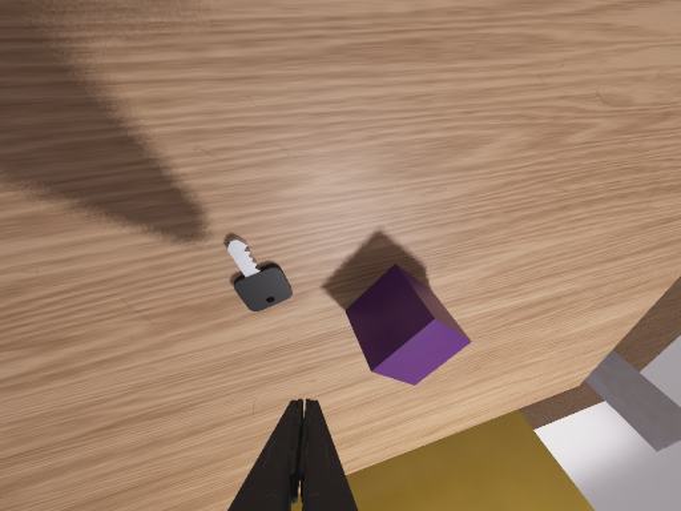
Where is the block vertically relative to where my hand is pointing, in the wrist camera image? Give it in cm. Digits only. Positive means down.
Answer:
-0.3
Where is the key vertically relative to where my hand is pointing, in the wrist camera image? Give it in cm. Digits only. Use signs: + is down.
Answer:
-2.7
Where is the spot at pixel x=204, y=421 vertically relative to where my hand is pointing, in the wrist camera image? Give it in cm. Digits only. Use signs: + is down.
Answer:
8.7
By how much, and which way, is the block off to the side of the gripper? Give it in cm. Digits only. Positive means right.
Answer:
4.4
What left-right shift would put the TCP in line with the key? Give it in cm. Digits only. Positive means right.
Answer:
-2.5
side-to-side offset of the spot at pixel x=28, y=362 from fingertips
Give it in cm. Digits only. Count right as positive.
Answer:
-12.2
